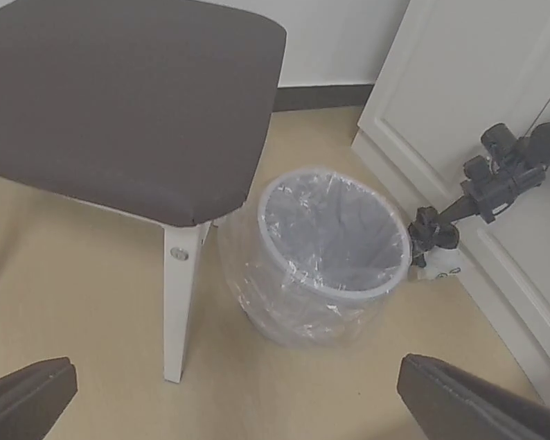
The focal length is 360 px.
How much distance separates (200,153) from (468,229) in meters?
0.733

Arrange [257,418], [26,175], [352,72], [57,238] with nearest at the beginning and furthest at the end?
[26,175], [257,418], [57,238], [352,72]

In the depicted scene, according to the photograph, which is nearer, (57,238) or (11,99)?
(11,99)

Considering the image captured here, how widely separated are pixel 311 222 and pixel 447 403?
52.0cm

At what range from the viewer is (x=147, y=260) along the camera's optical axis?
2.161 ft

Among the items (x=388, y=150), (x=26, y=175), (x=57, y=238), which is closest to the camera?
(x=26, y=175)

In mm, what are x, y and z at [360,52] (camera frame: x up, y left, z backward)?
(538, -288, -1083)

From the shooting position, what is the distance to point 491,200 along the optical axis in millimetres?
562

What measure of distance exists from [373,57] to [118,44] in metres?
1.029

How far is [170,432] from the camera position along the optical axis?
1.584 feet

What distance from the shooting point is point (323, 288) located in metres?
0.435

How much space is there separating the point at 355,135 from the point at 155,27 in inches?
35.03

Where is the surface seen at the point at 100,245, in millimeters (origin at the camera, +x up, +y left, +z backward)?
(-55, 338, -649)

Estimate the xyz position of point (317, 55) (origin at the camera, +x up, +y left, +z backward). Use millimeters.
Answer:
(493, -136, -1013)

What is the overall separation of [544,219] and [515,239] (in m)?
0.081

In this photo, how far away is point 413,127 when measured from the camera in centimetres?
84.7

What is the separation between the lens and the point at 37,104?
221 mm

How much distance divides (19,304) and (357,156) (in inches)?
36.88

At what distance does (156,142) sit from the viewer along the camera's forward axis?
8.92 inches

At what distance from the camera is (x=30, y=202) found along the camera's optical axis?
2.157ft

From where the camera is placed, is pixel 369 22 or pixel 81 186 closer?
pixel 81 186

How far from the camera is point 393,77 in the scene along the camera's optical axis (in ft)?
2.798

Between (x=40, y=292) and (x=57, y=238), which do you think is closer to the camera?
(x=40, y=292)
